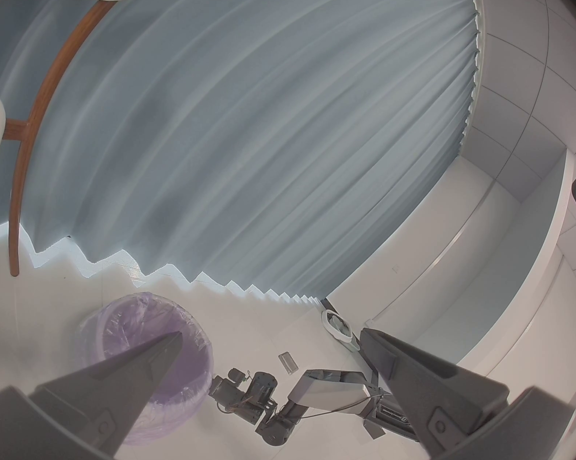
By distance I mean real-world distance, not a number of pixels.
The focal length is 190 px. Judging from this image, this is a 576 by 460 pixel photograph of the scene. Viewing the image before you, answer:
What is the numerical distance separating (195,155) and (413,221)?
2.361 m

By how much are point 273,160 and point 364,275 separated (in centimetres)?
191.2

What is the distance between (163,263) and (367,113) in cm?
103.0

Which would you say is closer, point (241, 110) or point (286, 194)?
point (241, 110)

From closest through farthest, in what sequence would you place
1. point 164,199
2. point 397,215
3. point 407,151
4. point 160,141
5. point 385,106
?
point 160,141, point 164,199, point 385,106, point 407,151, point 397,215

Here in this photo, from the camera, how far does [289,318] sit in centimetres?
128.9

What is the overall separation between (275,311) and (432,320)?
5.992ft

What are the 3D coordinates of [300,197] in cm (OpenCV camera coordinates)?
(5.6, -14.2, 83.2)

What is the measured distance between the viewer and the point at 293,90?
493mm

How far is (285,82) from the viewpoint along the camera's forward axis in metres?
0.487

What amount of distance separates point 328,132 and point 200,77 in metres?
0.481

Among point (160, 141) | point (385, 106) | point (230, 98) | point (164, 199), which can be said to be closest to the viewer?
point (160, 141)

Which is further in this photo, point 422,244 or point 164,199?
point 422,244

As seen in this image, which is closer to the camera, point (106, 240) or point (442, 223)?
point (106, 240)

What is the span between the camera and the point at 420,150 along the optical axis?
47.17 inches

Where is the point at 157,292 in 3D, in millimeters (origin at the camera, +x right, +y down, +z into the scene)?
(-491, 233, 593)

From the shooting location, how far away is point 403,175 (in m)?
1.279

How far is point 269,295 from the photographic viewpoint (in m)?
1.322

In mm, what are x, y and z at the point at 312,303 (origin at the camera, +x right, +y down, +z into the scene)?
(269, 781, 1944)

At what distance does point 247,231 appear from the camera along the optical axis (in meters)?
0.808

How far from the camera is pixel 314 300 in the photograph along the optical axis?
2.063m

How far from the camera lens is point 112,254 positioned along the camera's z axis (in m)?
0.515

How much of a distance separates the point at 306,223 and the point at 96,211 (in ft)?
2.872
